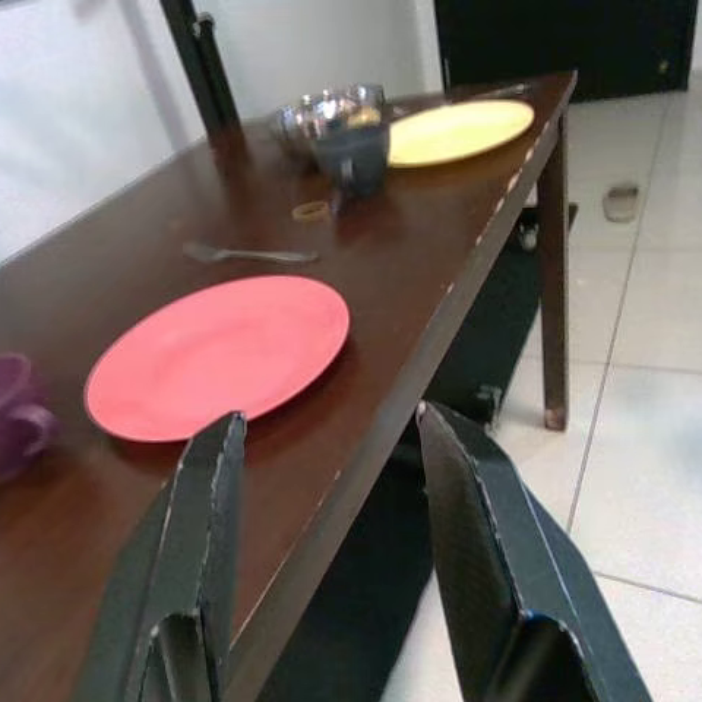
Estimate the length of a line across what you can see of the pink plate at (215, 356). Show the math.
Actual size ~ 19.8 cm
Edge pixels: (86, 396), (348, 317)
Apparent size = sqrt((348 - 86)**2 + (396 - 317)**2) = 274 px
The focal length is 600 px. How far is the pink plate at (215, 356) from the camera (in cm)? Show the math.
Depth = focal length * actual size / apparent size = 600 * 19.8 / 274 = 43.4 cm
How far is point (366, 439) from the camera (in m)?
0.347
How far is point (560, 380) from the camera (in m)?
1.088
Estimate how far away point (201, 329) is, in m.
0.503
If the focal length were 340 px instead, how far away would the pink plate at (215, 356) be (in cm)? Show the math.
Depth = focal length * actual size / apparent size = 340 * 19.8 / 274 = 24.6 cm
